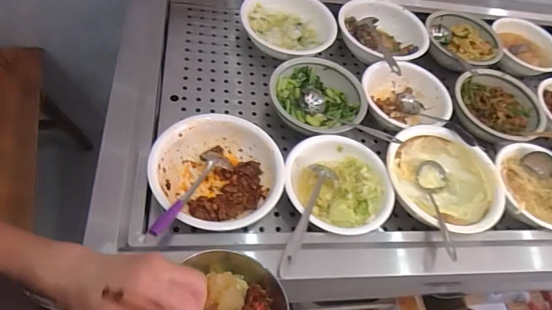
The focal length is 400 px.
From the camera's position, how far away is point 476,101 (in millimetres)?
1042

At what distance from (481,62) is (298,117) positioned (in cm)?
59.7

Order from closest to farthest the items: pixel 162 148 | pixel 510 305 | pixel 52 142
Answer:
1. pixel 162 148
2. pixel 510 305
3. pixel 52 142

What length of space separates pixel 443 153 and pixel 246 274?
595 millimetres

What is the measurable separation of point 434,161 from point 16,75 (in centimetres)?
121.3

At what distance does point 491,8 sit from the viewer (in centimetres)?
132.7

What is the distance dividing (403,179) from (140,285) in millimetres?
684

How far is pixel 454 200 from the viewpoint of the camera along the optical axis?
0.889 metres

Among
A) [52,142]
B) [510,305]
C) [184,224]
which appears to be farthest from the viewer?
[52,142]

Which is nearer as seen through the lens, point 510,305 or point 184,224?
point 184,224

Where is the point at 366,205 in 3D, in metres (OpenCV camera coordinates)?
(0.176, 0.099, 0.783)

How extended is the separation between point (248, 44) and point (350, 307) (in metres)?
0.745

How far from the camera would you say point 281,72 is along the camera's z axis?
3.098ft

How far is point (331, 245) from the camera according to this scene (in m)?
0.724

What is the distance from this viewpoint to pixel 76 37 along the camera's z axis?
4.103 ft

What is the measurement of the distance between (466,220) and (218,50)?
709 mm

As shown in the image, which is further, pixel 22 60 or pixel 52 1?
pixel 22 60

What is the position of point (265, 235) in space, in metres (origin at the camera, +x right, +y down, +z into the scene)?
(-0.018, 0.145, 0.723)

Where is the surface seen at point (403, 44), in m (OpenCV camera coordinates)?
(0.369, -0.320, 1.160)

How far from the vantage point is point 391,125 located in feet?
3.084

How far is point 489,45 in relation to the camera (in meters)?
1.157

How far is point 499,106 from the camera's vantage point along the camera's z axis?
40.80 inches

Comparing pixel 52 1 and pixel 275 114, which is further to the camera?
pixel 52 1
